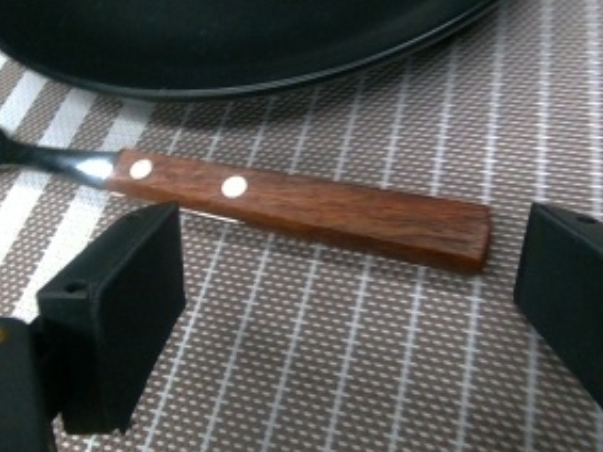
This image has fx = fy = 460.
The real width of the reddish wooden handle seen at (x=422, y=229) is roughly 1.4 cm.
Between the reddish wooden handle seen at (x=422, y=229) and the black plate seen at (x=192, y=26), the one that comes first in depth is the reddish wooden handle.
